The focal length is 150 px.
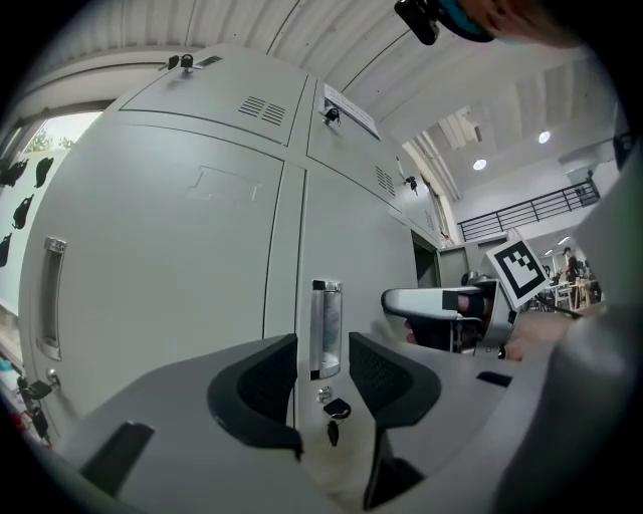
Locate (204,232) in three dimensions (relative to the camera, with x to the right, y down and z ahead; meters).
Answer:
(-0.100, -0.023, 0.112)

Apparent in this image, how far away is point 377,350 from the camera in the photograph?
0.07m

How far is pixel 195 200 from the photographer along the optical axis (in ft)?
0.36

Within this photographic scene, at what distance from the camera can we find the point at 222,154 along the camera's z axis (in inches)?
5.12

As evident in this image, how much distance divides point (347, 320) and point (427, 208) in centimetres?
57.8

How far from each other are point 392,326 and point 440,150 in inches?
224.65

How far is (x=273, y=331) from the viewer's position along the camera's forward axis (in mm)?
128

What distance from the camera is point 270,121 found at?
175 mm

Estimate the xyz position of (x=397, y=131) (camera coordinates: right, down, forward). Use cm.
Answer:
(72.3, -120.8, 109.2)

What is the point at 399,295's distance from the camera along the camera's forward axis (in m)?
0.15

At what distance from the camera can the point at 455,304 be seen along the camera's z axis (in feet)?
0.37

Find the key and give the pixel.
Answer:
(335, 412)

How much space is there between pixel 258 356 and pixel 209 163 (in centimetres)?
17.9

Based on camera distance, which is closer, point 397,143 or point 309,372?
point 309,372

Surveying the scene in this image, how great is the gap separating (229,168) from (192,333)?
0.528ft

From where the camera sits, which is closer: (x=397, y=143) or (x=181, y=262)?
(x=181, y=262)

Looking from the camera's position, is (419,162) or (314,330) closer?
(314,330)

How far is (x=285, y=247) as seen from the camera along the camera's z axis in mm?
153
